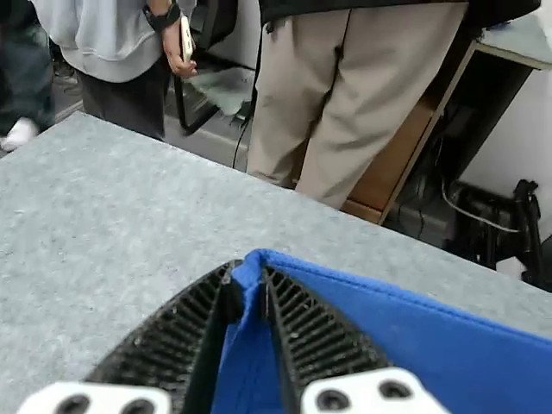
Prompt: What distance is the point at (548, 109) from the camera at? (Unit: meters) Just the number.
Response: 1.088

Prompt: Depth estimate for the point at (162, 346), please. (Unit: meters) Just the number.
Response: 0.088

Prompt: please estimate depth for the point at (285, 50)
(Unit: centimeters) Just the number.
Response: 71.7

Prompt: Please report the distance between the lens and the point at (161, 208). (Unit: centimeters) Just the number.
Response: 52.9

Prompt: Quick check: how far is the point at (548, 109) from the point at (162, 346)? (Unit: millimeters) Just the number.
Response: 1316

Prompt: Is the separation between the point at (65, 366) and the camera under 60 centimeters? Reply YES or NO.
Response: YES

